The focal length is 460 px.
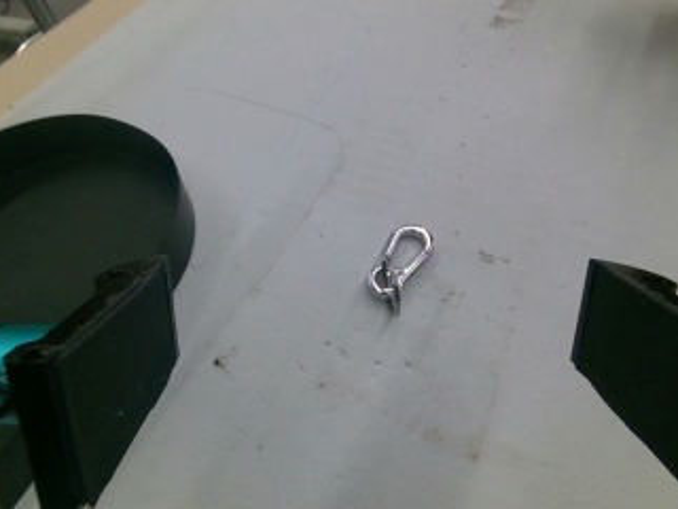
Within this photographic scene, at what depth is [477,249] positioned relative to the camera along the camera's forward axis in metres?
0.248

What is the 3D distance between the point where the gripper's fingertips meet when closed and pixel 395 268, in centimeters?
12.9

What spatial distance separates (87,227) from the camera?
0.262m

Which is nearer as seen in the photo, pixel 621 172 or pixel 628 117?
pixel 621 172

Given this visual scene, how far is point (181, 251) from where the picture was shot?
23.5 centimetres

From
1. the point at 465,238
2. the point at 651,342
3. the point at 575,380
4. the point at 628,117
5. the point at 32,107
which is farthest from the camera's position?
the point at 32,107

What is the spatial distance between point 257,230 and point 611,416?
0.193m

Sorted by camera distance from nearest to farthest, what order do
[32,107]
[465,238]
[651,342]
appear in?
[651,342]
[465,238]
[32,107]

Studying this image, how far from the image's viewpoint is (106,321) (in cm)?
6.7

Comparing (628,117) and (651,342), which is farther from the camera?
(628,117)

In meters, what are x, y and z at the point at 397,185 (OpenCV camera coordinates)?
(0.034, -0.041, 0.273)

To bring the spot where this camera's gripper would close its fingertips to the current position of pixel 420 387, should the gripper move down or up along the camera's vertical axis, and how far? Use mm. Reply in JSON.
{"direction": "down", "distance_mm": 52}

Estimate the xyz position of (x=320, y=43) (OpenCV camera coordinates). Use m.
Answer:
(-0.014, -0.163, 0.354)

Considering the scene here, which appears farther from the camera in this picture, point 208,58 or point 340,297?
point 208,58

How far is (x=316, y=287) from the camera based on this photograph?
0.237m

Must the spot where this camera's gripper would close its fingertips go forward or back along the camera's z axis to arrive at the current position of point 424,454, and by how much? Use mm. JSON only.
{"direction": "forward", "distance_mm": 79}

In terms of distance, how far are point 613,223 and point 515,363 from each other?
0.344 feet

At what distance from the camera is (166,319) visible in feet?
0.283

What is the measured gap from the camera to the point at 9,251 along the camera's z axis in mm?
254

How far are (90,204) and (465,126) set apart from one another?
23.9 cm

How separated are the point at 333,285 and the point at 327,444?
78 millimetres

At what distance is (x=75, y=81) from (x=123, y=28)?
2.79 inches

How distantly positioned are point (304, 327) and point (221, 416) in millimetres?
55

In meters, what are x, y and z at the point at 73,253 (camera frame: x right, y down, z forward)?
(-0.149, -0.001, 0.253)

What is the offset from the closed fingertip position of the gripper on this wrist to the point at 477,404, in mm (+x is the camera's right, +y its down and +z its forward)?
(54, 58, 90)

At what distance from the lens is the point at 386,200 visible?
0.267 m

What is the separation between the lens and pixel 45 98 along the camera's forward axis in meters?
0.327
